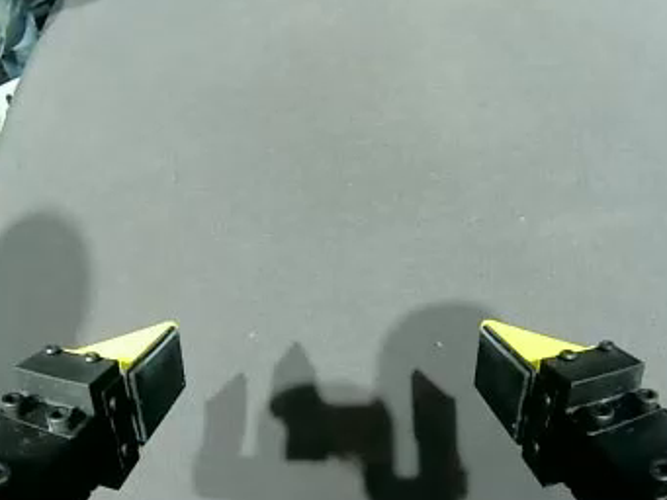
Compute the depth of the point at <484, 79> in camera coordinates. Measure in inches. 10.4 in
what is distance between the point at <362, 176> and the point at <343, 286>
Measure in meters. 0.068 m
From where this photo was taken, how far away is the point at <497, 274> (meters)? 0.218 m
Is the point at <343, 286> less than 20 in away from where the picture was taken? yes
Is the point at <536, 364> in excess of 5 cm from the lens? yes
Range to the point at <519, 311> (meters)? 0.210 m
